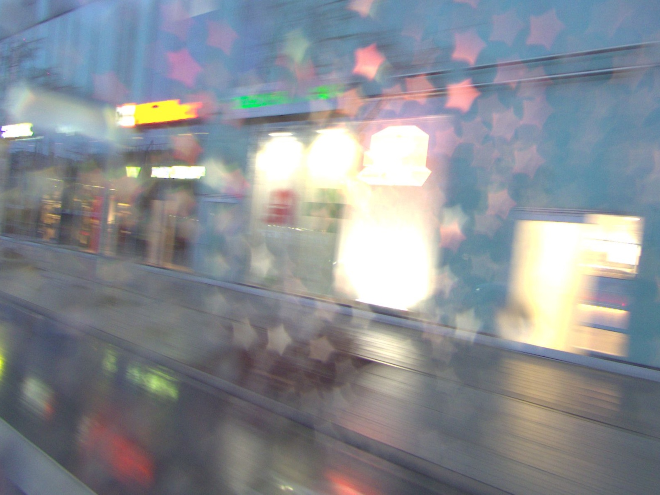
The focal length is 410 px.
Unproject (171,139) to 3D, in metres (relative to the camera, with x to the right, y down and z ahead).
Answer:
(-4.83, -3.18, 12.53)

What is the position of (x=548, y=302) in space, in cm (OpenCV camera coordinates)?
(367, 89, 684)

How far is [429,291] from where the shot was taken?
7.92 meters

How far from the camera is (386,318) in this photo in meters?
8.29

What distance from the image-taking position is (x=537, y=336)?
271 inches

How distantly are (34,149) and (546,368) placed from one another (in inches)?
516

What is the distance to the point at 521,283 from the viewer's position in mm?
7052

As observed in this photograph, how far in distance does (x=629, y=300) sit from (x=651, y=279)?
41cm

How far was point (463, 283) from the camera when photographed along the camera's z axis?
7583 mm

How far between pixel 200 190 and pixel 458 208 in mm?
7233

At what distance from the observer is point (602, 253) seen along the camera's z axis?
21.1ft

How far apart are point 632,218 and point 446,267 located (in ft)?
9.75

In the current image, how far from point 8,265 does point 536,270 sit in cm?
1223

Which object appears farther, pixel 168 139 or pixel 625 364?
pixel 168 139

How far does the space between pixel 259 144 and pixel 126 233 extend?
426 inches

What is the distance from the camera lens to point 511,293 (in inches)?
280

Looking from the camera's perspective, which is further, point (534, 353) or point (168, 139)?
point (168, 139)

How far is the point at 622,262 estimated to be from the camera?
6332 millimetres

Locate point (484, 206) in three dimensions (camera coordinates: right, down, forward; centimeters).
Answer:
(283, -71, 748)

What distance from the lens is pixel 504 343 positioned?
23.3ft

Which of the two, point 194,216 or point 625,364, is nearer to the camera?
point 625,364

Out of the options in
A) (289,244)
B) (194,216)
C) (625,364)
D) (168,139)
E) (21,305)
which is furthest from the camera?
(168,139)

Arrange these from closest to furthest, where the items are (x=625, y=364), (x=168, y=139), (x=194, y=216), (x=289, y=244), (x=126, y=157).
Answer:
(x=625, y=364)
(x=289, y=244)
(x=194, y=216)
(x=168, y=139)
(x=126, y=157)
